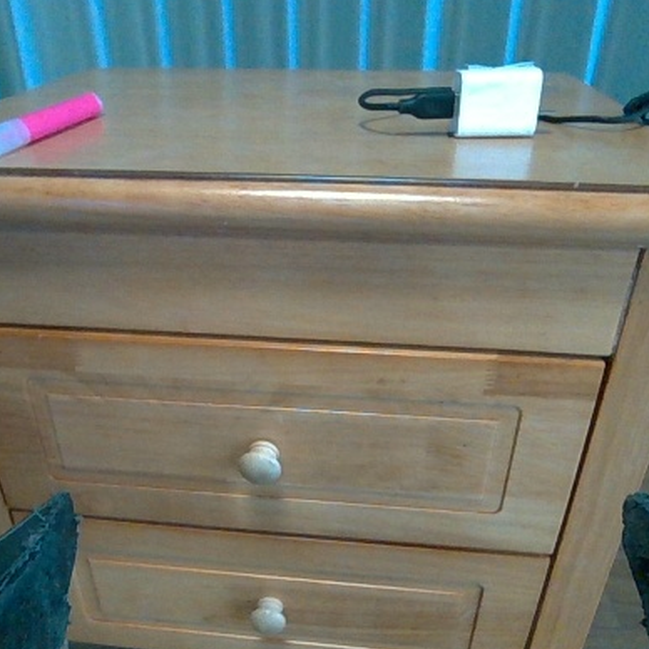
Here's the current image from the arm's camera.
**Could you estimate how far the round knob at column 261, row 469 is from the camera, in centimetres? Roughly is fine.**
40

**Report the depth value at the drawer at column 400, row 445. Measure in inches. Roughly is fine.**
15

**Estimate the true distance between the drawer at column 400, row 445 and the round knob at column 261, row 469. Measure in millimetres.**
83

